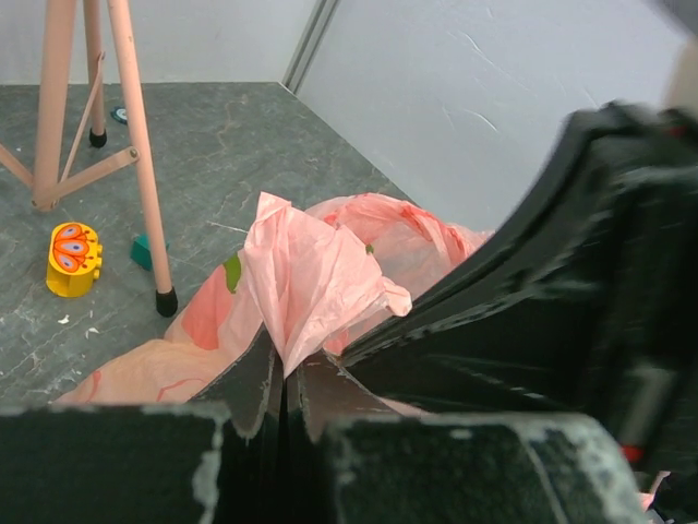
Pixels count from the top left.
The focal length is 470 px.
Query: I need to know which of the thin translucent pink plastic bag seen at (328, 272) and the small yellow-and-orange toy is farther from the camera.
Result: small yellow-and-orange toy
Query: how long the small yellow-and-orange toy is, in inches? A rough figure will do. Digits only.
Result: 3
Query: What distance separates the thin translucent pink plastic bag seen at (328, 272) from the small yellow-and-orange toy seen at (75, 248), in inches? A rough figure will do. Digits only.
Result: 15
